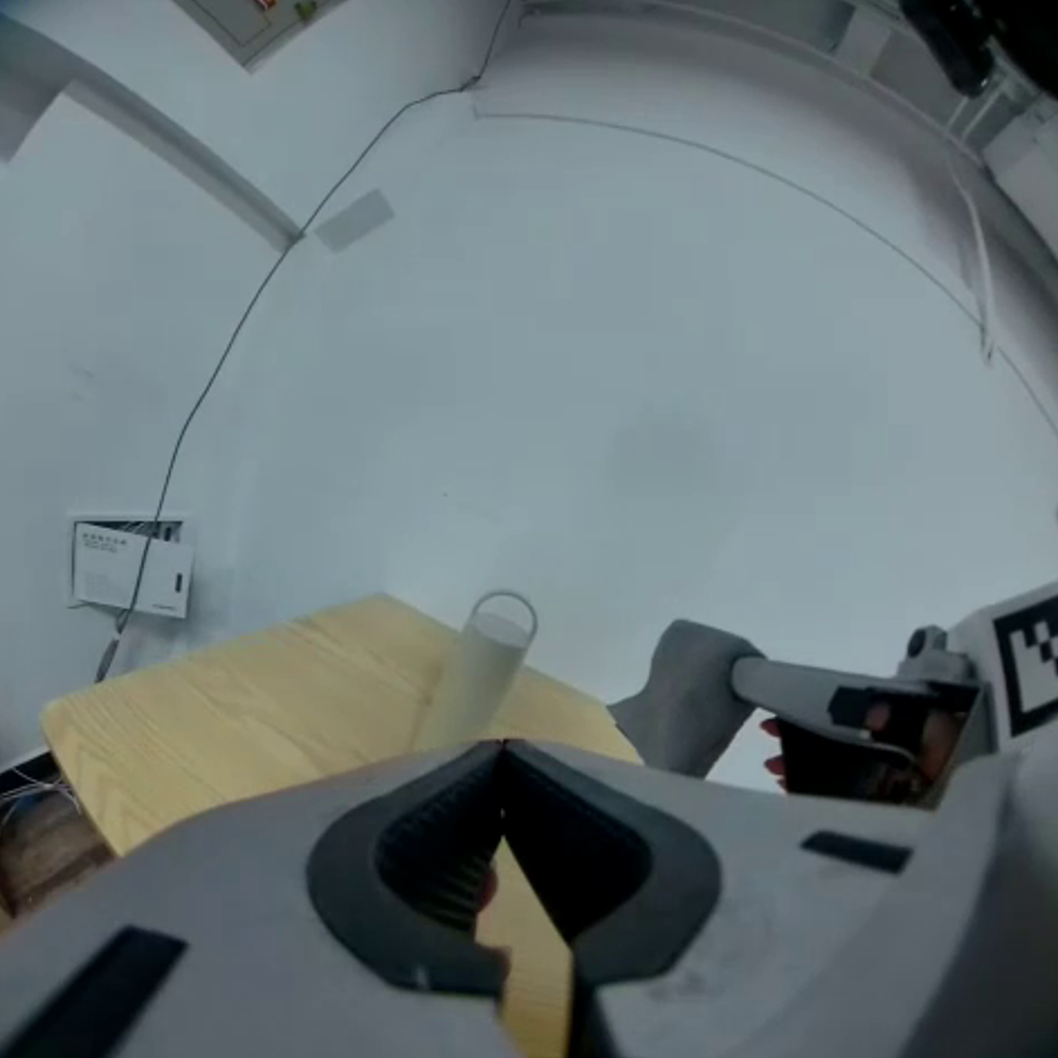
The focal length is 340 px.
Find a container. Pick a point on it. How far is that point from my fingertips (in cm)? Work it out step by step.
Where the fingertips would meet: pixel (517, 723), depth ≈ 11.0 cm
Container: pixel (479, 666), depth ≈ 26.4 cm
Ahead = object depth - fingertip depth = 26.4 - 11.0 = 15.4 cm
Right of the fingertips ≈ -2.0 cm
Down from the fingertips ≈ 2.5 cm
Distance = √(ahead² + right² + down²) = √(15.4² + (-2.0)² + 2.5²) = 15.7 cm
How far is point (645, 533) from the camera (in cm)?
59.1
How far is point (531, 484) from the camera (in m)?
0.63
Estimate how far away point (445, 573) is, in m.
0.69
